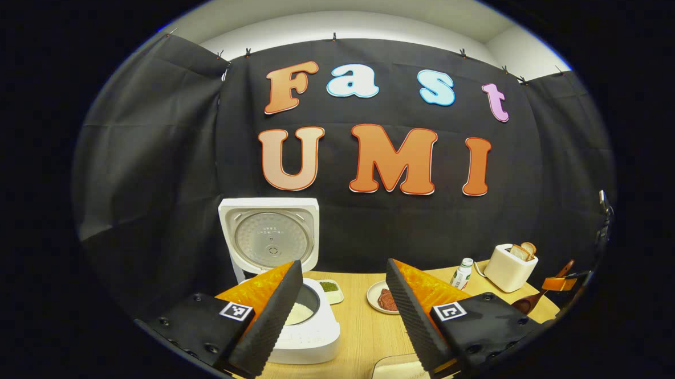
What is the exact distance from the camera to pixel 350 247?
0.78m

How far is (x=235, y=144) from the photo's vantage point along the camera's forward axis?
834 millimetres

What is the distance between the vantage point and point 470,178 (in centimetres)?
64.3

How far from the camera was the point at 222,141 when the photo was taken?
830 millimetres

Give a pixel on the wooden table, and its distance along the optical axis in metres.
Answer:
(363,325), 0.389 metres

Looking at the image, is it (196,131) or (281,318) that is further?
(196,131)

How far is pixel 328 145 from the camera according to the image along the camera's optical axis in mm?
739

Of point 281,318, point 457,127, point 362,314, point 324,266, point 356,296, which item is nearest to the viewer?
point 281,318

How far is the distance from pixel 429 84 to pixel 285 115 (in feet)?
2.28

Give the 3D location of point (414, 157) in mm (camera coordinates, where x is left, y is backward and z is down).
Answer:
(-307, -678, -148)

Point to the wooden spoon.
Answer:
(528,302)

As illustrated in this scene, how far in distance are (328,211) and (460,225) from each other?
0.61 meters

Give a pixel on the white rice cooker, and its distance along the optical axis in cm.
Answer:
[306, 325], 26.1 cm

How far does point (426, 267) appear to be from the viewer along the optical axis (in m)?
0.72

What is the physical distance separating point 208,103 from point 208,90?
10.2 centimetres

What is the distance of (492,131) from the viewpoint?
0.60 metres

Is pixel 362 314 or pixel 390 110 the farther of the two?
pixel 390 110

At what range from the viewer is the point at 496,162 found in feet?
2.00

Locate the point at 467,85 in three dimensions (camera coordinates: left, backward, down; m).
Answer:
(-0.635, -0.583, -0.588)

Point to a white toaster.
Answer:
(511,267)

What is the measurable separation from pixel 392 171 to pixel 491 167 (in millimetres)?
503

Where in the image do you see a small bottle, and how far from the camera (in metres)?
[463, 273], 0.403 metres
